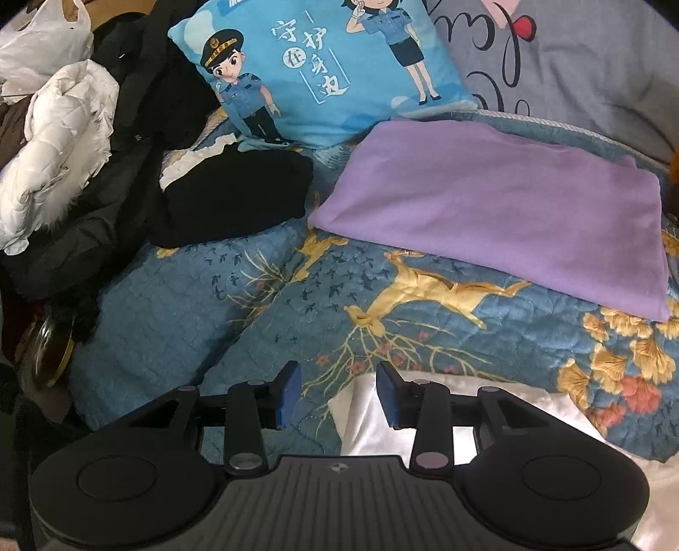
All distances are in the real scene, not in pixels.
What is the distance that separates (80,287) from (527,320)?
56.9cm

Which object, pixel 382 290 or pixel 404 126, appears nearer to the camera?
pixel 382 290

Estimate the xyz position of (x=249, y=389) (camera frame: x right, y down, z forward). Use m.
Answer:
(-0.027, 0.028, 0.089)

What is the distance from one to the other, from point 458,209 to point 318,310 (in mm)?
165

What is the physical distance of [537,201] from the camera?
26.2cm

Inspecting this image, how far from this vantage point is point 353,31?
33.0 centimetres

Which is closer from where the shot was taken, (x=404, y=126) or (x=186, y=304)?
(x=186, y=304)

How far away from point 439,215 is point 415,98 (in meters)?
0.249

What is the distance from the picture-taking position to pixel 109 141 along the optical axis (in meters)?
0.433

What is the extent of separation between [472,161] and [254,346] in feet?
1.030

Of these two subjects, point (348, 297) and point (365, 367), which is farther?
point (348, 297)

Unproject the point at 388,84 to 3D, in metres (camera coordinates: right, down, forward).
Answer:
(0.068, -0.306, 0.379)

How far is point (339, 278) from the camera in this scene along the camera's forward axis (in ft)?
1.008

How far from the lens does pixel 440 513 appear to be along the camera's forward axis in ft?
0.135

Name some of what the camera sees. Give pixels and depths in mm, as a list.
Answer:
- black folded garment [229, 195]: 407 mm
- blue cartoon police cushion [322, 68]: 361 mm
- folded lilac cloth [500, 204]: 270 mm

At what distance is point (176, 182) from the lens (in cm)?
43.9

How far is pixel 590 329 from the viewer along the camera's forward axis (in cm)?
20.3

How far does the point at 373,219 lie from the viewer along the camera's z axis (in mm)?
314
